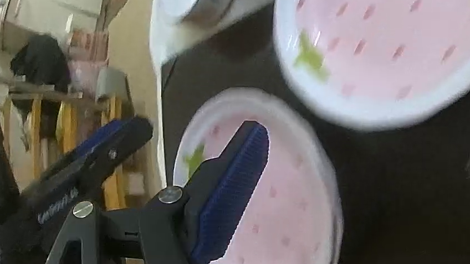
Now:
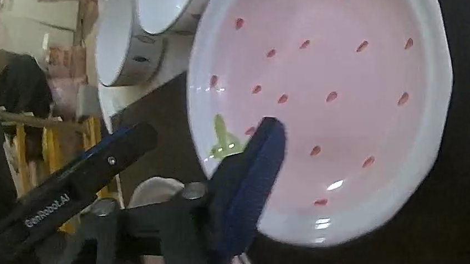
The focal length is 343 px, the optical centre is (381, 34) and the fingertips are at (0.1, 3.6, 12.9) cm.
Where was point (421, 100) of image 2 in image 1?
out of view
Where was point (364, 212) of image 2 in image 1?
[442, 93]
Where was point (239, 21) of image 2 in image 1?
out of view
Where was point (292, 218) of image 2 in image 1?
[376, 110]
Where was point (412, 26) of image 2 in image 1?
out of view
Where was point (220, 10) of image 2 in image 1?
out of view
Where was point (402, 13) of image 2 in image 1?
out of view
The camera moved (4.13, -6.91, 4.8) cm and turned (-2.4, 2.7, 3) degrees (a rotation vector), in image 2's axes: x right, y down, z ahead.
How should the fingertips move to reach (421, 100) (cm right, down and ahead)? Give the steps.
In image 1: out of view, so can't triangulate
Estimated depth ≈ 16.4 cm
Right of the camera = (x - centre x) · depth / focal length = (421 - 381) · 16.4 / 343 = 1.9 cm
Down from the camera = (y - centre y) · depth / focal length = (100 - 34) · 16.4 / 343 = 3.2 cm
From the fingertips = (right, down, depth) - fingertips = (1.9, 3.2, 16.4) - (0.1, 3.6, 12.9) = (1.8, -0.4, 3.5) cm
Between the fingers? no
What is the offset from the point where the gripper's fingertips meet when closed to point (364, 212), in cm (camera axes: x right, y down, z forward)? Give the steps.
In image 1: (442, 93)
Lens distortion: too large to triangulate
Estimated depth ≈ 15.5 cm
Right of the camera ≈ -0.9 cm
Down from the camera ≈ 8.9 cm
From the fingertips = (right, down, depth) - fingertips = (-0.9, 8.9, 15.5) - (0.1, 3.6, 12.9) = (-1.0, 5.3, 2.6) cm
Between the fingers? no
